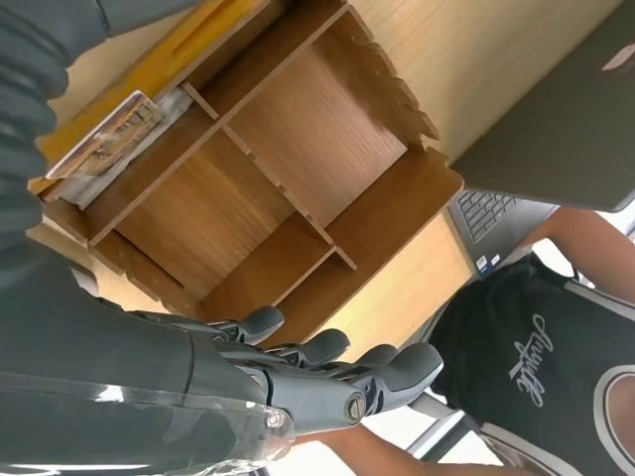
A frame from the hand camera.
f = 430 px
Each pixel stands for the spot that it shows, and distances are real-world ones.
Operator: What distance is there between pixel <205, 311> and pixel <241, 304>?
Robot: 33 mm or so.
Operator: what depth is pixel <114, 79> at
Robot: The camera is 270 mm from pixel <114, 79>.
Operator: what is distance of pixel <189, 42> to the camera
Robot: Maybe 239 mm.
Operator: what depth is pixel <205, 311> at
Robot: Roughly 308 mm from the viewpoint.
